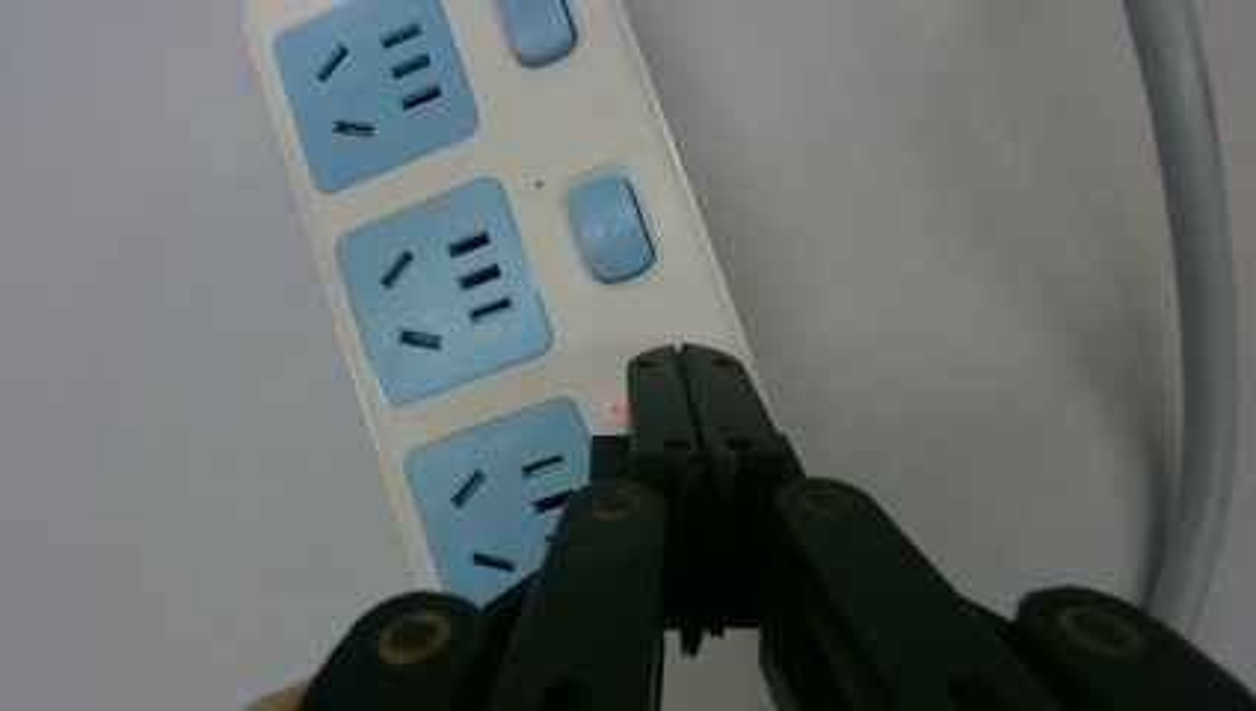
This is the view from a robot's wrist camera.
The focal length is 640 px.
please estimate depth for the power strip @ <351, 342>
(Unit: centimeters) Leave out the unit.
12.0
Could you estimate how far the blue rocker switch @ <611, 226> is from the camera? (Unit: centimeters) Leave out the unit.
11.3
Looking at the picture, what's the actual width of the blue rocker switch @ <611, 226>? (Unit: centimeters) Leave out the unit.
1.1
